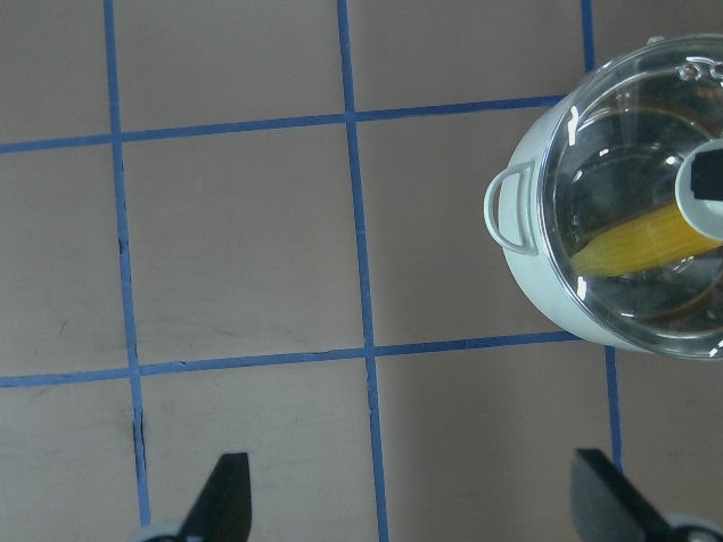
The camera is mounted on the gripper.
Give the depth of the pot at (523, 273) relative to the camera. Measure in millimetres. Roughly is fine. Answer in JSON. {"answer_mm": 462}
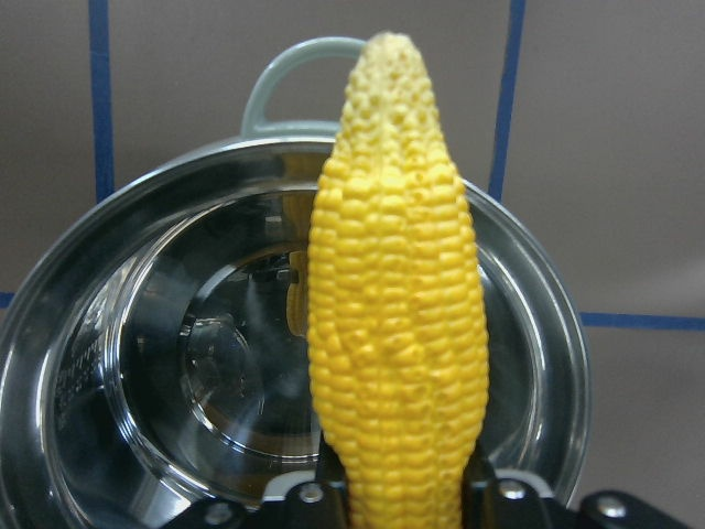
Give the depth of point (63, 370) relative to the camera. Measure in millimetres. Roughly is fine. Answer in JSON. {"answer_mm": 204}
